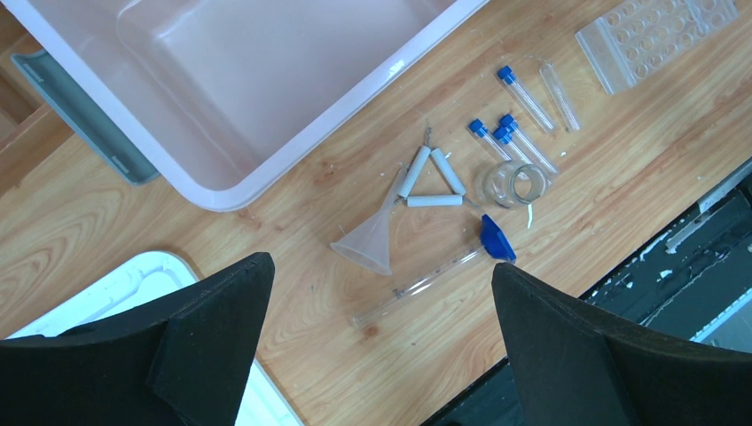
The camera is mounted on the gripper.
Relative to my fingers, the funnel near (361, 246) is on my left.
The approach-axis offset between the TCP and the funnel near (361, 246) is 120 millimetres.
